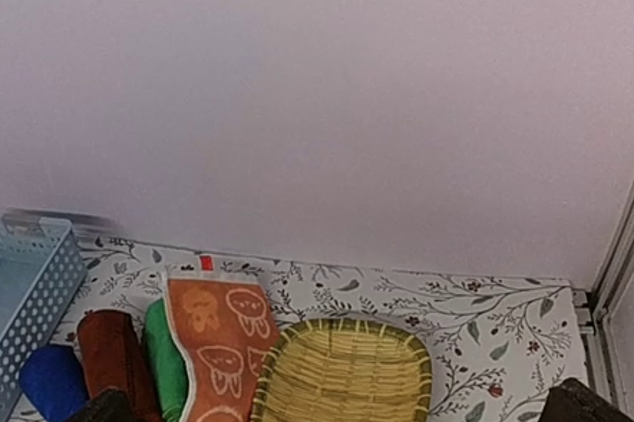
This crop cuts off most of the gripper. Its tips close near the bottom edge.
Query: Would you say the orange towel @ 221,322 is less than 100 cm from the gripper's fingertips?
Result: Yes.
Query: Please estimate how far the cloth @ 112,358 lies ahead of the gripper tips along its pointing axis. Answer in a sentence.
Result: Projected onto the approach axis, the distance from the fingertips to the cloth @ 112,358 comes to 24.3 cm.
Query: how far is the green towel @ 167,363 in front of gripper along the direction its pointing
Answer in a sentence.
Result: To be level with the green towel @ 167,363, the gripper must still advance 25.0 cm.
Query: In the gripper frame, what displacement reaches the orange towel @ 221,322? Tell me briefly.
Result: Move 11.7 cm left, 26.4 cm down and 30.8 cm forward.
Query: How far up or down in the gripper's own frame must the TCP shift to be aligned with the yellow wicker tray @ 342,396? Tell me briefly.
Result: You'd move 31.2 cm down.
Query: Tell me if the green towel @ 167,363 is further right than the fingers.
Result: No.
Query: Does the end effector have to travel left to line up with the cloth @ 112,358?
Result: Yes.
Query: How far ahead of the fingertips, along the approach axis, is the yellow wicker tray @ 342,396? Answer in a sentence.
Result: The axial distance from the jaws to the yellow wicker tray @ 342,396 is 25.1 cm.
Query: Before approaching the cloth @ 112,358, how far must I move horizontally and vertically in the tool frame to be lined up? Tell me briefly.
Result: Shift 21.8 cm left and 26.3 cm down.
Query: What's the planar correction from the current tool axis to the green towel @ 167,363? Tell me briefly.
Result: The gripper should go 16.3 cm left and 27.0 cm down.
